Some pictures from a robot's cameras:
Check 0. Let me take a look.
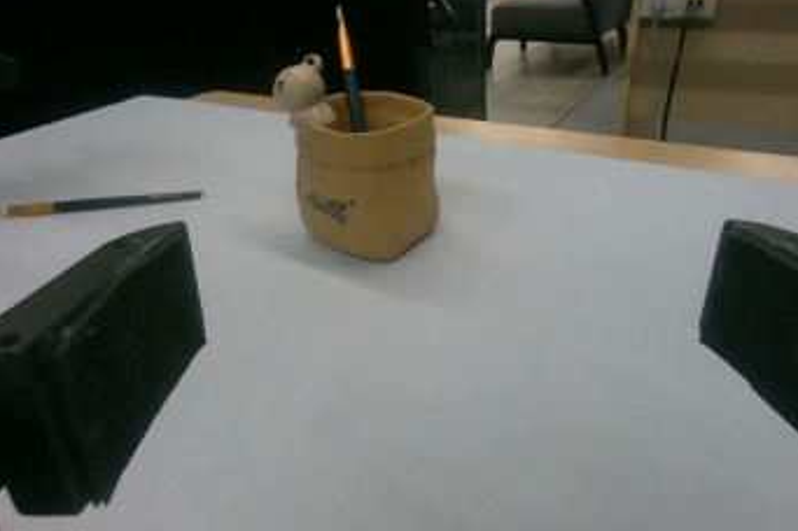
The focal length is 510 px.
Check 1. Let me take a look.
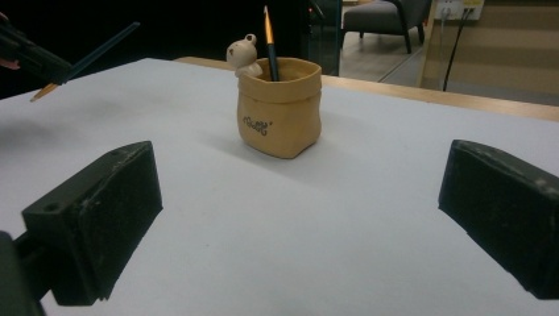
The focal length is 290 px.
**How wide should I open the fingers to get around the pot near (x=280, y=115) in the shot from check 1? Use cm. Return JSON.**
{"value_cm": 7.8}

